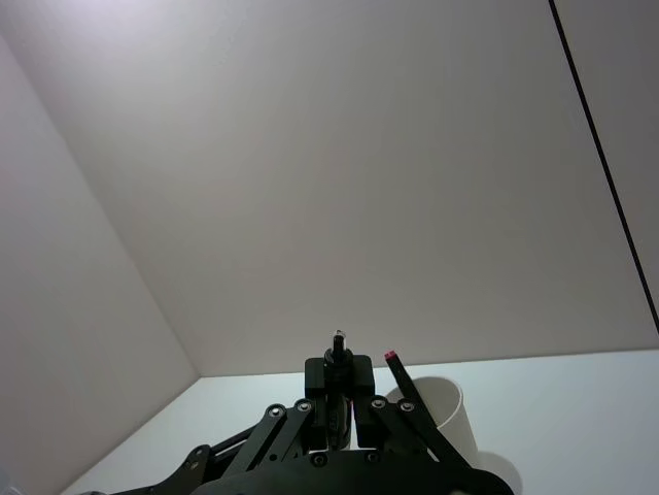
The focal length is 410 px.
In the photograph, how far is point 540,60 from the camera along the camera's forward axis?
15.80 inches

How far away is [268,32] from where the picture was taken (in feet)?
1.776

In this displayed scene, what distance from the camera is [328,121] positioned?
0.552 metres

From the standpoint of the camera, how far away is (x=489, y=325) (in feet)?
1.824

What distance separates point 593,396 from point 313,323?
1.417ft

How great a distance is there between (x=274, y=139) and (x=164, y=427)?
63.5 cm

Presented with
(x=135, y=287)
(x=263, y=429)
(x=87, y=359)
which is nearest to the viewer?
(x=263, y=429)

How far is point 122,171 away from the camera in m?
0.833

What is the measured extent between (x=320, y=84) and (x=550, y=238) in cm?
34.5

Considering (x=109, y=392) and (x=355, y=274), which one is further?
(x=109, y=392)

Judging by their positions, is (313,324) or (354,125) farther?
(313,324)

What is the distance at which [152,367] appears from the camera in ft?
3.028

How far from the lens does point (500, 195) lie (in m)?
0.477

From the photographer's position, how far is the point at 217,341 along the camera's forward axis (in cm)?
91.7

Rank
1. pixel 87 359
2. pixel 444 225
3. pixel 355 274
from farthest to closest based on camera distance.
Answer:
pixel 87 359
pixel 355 274
pixel 444 225

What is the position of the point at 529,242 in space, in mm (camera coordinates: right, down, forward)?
(243, -6, 483)

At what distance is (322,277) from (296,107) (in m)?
0.272

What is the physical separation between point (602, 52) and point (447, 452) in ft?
1.351

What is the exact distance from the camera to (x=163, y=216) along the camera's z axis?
2.702 feet

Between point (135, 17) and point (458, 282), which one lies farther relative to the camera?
point (135, 17)

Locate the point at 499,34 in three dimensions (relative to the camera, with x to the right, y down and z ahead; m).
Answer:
(0.176, -0.217, 0.409)

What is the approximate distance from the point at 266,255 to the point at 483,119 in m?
0.420

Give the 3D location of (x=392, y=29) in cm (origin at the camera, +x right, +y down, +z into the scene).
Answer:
(7.6, -25.0, 46.0)
